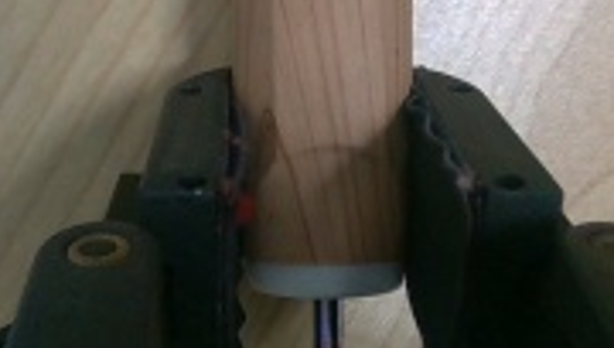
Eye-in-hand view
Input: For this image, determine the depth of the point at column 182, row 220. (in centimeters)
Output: 7.0 centimeters
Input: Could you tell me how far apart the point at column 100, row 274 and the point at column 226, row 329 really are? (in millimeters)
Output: 15 millimeters
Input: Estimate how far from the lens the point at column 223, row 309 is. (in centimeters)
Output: 7.3 centimeters
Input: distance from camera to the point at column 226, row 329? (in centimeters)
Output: 7.4 centimeters
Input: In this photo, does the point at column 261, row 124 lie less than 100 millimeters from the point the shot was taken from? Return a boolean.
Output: True
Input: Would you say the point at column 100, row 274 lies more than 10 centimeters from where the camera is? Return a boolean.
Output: False
